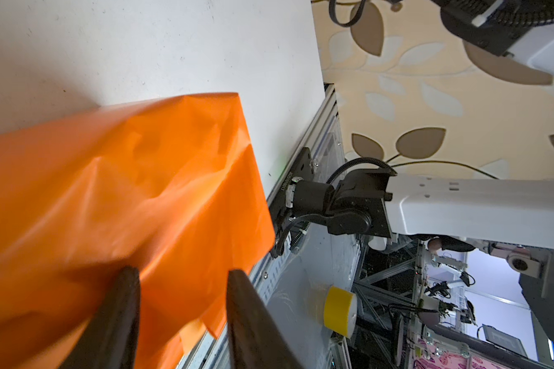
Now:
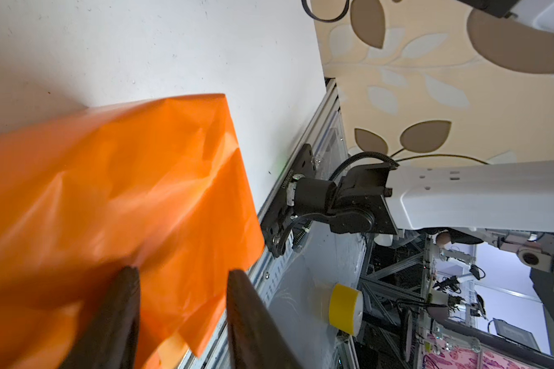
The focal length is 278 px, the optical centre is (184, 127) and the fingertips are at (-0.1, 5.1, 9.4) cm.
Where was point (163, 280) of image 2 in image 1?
[182, 269]
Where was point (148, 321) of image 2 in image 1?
[167, 310]
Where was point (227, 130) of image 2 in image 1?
[240, 127]
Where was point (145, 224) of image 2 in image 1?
[167, 211]
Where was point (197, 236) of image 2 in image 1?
[215, 225]
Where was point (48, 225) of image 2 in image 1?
[85, 206]
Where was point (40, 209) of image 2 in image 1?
[77, 192]
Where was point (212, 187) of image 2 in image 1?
[227, 179]
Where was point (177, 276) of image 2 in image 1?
[196, 265]
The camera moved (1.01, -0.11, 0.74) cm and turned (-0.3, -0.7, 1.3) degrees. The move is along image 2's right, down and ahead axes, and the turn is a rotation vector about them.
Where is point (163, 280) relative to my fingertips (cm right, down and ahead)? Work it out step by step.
Same point in image 1: (182, 269)
Lens distortion: small
Without the rotation = (182, 269) rotated by (0.3, 0.7, -1.3) degrees = (189, 267)
Disparity in x = 189 − 163 = 26 px
Pixels from centre = 189 − 184 = 5 px
Depth = (focal length × move right − pixels from centre × move ahead) ÷ disparity = (278 × 1.01 − 5 × 0.74) ÷ 26 = (280.78 − 3.7) ÷ 26 = 277.08 ÷ 26 = 10.7 cm
Right of the camera ≈ -0.8 cm
Down from the camera ≈ 5.5 cm
From the fingertips = (right, down, depth) − fingertips = (-0.8, 5.5, 10.7) − (-0.1, 5.1, 9.4) = (-0.7, 0.4, 1.3) cm
Between the fingers? maybe
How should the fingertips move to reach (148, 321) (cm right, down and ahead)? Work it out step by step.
Same point in image 1: (167, 310)
Lens distortion: small
Without the rotation = (167, 310) rotated by (0.3, 0.7, -1.3) degrees = (175, 308)
Disparity in x = 175 − 148 = 27 px
Pixels from centre = 175 − 184 = -9 px
Depth = (focal length × move right − pixels from centre × move ahead) ÷ disparity = (278 × 1.01 − (-9) × 0.74) ÷ 27 = (280.78 − (-6.66)) ÷ 27 = 287.44 ÷ 27 = 10.6 cm
Right of the camera ≈ -1.4 cm
Down from the camera ≈ 6.9 cm
From the fingertips = (right, down, depth) − fingertips = (-1.4, 6.9, 10.6) − (-0.1, 5.1, 9.4) = (-1.3, 1.8, 1.2) cm
Between the fingers? no
